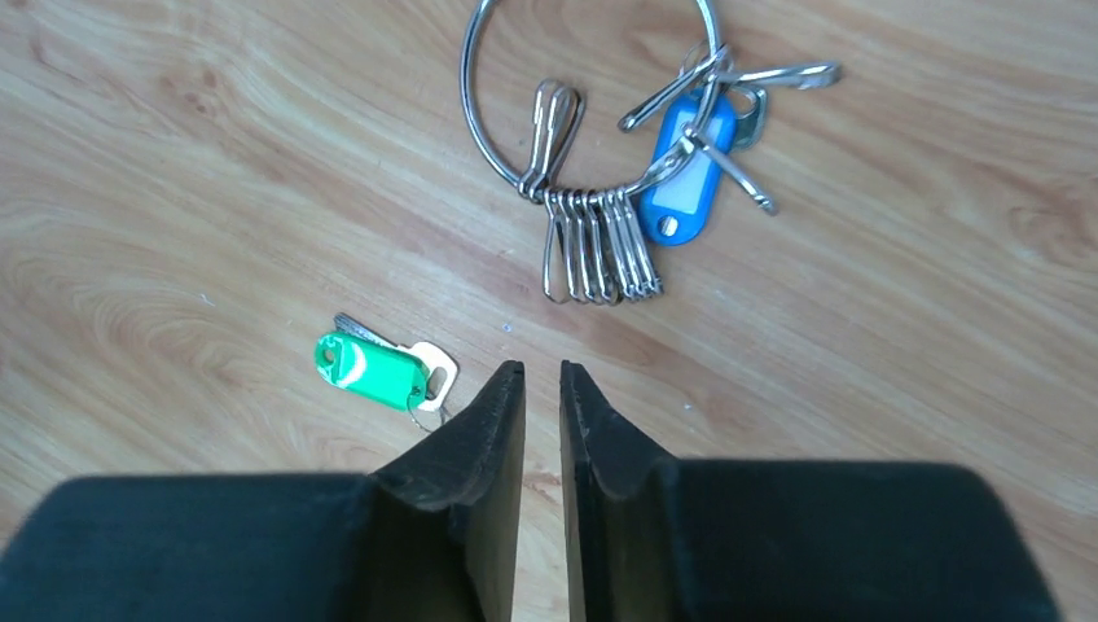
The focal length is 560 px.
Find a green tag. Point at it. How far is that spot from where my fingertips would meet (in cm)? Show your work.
Where the fingertips would meet: at (521, 375), depth ≈ 14.9 cm
Green tag: at (378, 372), depth ≈ 20.8 cm
Forward = object depth − fingertip depth = 20.8 − 14.9 = 5.9 cm
Right of the fingertips ≈ -5.6 cm
Down from the fingertips ≈ 0.6 cm
Total distance = √(forward² + right² + down²) = √(5.9² + (-5.6)² + 0.6²) = 8.2 cm
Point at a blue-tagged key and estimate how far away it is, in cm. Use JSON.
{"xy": [676, 204], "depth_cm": 17.8}
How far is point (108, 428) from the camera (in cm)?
24.8
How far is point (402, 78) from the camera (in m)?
0.19
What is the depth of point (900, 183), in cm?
16.8
